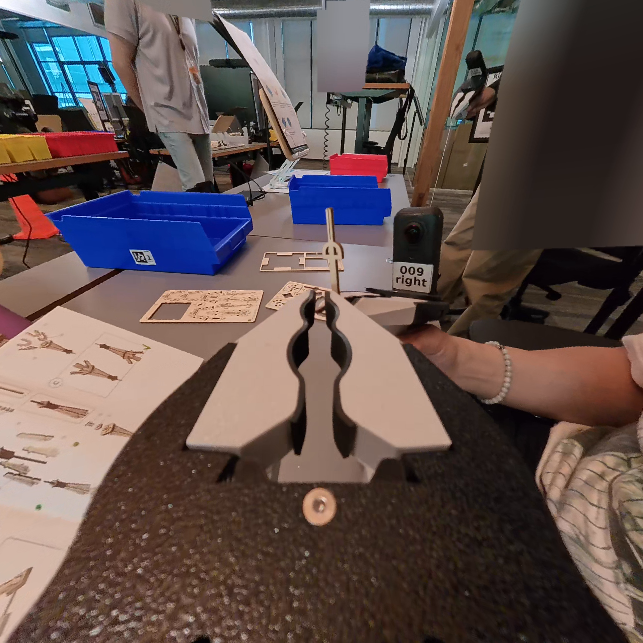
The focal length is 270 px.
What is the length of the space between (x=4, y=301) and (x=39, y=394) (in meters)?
0.332

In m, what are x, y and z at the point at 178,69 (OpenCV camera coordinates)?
(-0.883, -1.560, 1.667)

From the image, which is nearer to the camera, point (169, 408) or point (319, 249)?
point (169, 408)

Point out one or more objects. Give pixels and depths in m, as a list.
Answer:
- flat wooden parts sheet (205, 306): 0.424 m
- instruction sheet (87, 375): 0.263 m
- blue bin (153, 233): 0.462 m
- desk (134, 285): 0.477 m

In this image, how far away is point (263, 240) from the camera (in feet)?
2.190

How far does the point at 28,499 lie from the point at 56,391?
86 mm

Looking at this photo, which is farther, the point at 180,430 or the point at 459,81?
the point at 459,81

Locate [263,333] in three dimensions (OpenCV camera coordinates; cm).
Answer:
(-2.2, 0.4, 10.2)

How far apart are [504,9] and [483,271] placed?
5.581 metres

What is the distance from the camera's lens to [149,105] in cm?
174.0

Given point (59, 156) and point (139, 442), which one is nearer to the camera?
point (139, 442)

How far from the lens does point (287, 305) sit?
119 mm

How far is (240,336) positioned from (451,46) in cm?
394.0

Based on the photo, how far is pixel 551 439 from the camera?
28.1cm

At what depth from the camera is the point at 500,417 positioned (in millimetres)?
320

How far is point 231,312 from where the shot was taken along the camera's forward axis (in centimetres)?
41.0

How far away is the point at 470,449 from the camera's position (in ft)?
0.209

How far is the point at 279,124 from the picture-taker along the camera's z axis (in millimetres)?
971
